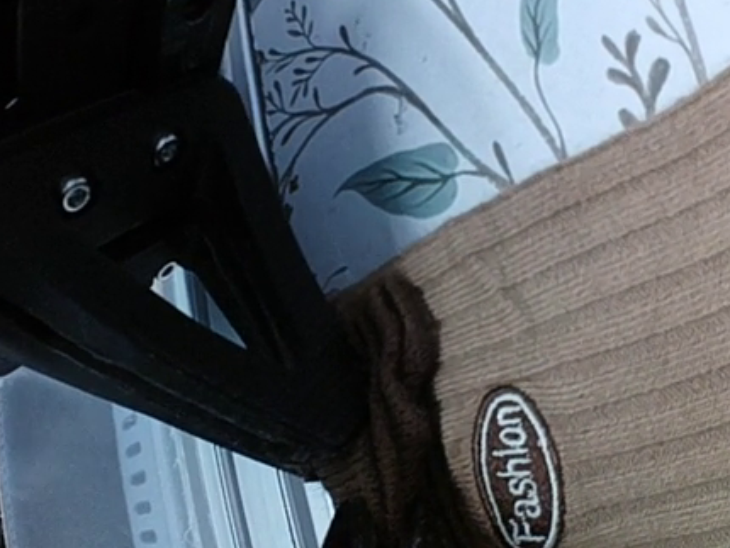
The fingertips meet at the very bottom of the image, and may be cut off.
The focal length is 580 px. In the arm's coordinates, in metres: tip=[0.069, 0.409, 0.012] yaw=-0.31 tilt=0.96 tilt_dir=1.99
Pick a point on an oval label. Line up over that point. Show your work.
Oval label: pixel (518, 467)
Going straight down, the gripper lands at: (406, 516)
Error right in the image ≈ 0.025 m
Error up in the image ≈ 0.012 m
Image right, in the arm's axes = (cos(yaw), sin(yaw)) = (cos(-0.31), sin(-0.31)) = (0.952, -0.305)
Image up, in the arm's axes = (-sin(yaw), cos(yaw)) = (0.305, 0.952)
Move = error right × image right + error up × image up = 0.025 × (0.952, -0.305) + 0.012 × (0.305, 0.952) = (0.027, 0.004) m
Target = tip + move = (0.069, 0.409) + (0.027, 0.004) = (0.096, 0.413) m
Distance to move = √(0.027² + 0.004²) = 0.027 m
Lined up before the move (within 0.02 m)? 0.027 ≥ 0.02, so no
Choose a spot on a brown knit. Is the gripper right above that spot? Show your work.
Brown knit: pixel (698, 292)
Going straight down, the gripper lands at: (406, 516)
Error right in the image ≈ 0.053 m
Error up in the image ≈ 0.036 m
Image right, in the arm's axes = (cos(yaw), sin(yaw)) = (cos(-0.31), sin(-0.31)) = (0.952, -0.305)
Image up, in the arm's axes = (-sin(yaw), cos(yaw)) = (0.305, 0.952)
Move = error right × image right + error up × image up = 0.053 × (0.952, -0.305) + 0.036 × (0.305, 0.952) = (0.061, 0.018) m
Target = tip + move = (0.069, 0.409) + (0.061, 0.018) = (0.130, 0.427) m
Distance to move = √(0.061² + 0.018²) = 0.064 m
Lined up (within 0.02 m)? 0.064 ≥ 0.02, so no
